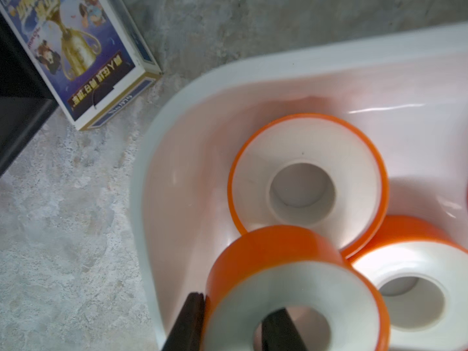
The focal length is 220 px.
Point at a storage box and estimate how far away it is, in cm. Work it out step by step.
Position in the image: (69, 20)
Edges: (31, 58), (121, 1)
Apparent size = sqrt((121 - 31)**2 + (58 - 1)**2) = 107 px
Real size ~ 6.3 cm
Distance from the camera = focal length * real size / apparent size = 220 * 6.3 / 107 = 13.0 cm
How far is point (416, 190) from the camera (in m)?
0.119
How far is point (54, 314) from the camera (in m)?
0.227
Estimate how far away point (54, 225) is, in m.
0.191
